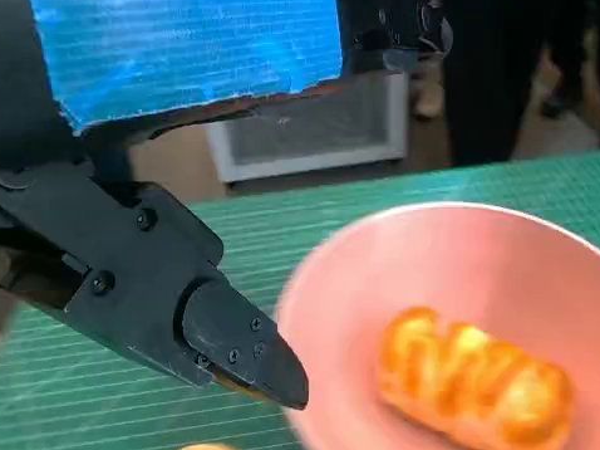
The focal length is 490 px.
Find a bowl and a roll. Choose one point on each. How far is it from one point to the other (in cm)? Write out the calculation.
Bowl: at (567, 270), depth ~ 29.7 cm
Roll: at (475, 385), depth ~ 26.4 cm
Gap across the image ~ 8.5 cm
Depth gap = 29.7 - 26.4 = 3.3 cm
Total distance = sqrt(gap across the image**2 + depth gap**2) = sqrt(8.5**2 + 3.3**2) = 9.1 cm
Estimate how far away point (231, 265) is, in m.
0.43
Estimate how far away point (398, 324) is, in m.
0.30
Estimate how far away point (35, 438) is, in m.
0.31
